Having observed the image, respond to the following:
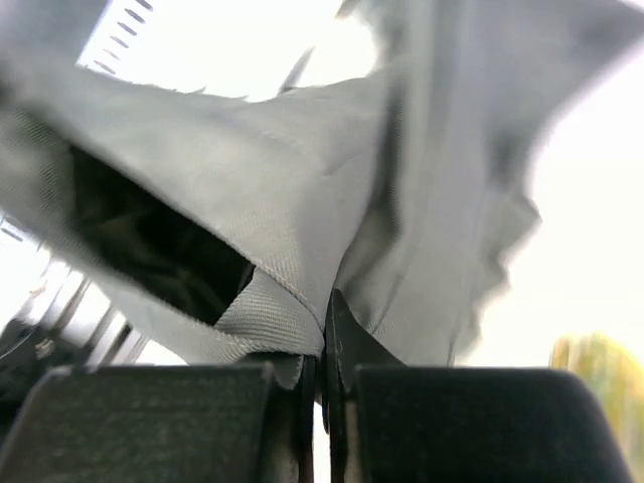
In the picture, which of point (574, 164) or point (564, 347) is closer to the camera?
point (574, 164)

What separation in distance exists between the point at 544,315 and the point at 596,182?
0.140 metres

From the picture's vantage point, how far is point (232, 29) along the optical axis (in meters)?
0.304

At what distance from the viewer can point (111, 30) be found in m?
0.294

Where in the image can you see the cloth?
(272, 201)

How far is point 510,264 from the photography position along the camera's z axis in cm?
38.4

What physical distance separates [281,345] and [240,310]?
0.065 ft

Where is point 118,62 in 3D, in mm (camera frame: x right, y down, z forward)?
(-160, -141, 300)

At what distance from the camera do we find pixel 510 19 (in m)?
0.318

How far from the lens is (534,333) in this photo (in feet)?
1.346

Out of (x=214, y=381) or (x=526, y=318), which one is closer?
(x=214, y=381)

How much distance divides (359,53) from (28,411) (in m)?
0.338

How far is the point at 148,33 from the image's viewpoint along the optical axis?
0.297 m

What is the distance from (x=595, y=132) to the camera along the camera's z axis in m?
0.358

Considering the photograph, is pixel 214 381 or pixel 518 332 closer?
pixel 214 381

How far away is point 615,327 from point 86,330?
1.744ft

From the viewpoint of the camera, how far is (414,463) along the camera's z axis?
0.095 ft

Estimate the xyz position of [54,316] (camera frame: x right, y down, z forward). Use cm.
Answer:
(-23.8, 6.2, 34.2)
